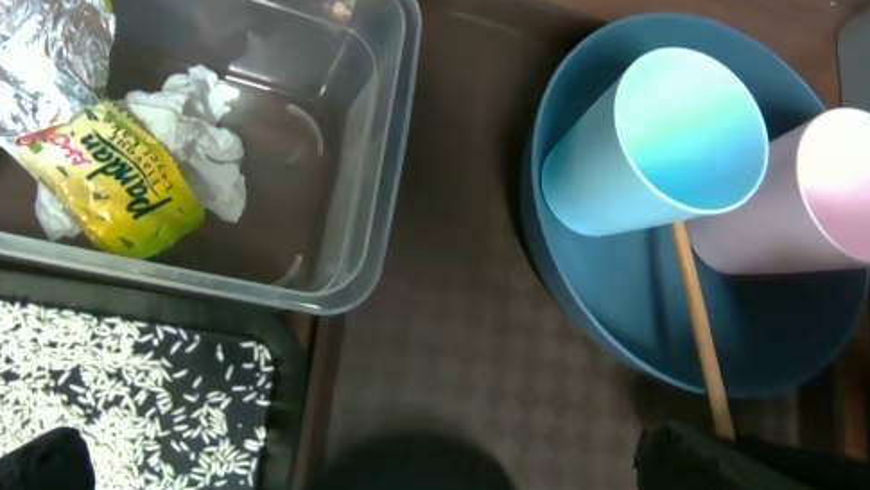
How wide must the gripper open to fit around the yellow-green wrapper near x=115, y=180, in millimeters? 64 mm
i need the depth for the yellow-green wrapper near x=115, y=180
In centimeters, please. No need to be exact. 24 cm
